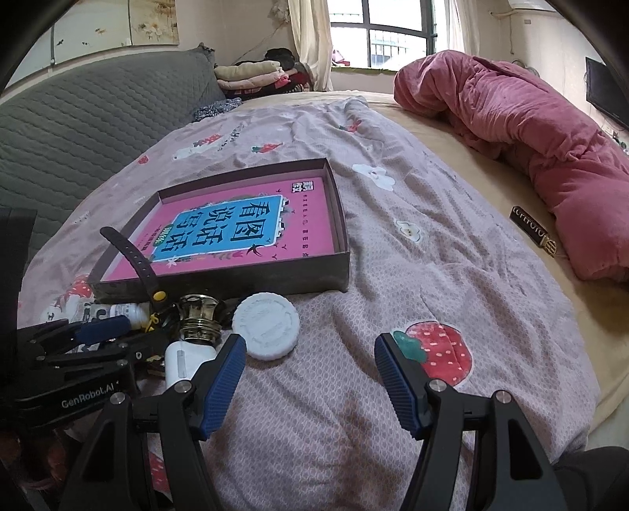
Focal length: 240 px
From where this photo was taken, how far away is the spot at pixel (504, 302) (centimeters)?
16.3 cm
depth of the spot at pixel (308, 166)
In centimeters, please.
34.3 cm
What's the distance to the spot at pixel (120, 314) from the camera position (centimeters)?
17.9 cm
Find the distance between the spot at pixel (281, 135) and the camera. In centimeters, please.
53.9 cm
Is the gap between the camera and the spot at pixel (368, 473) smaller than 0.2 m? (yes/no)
yes
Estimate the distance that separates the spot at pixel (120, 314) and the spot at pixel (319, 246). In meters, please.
0.212 m
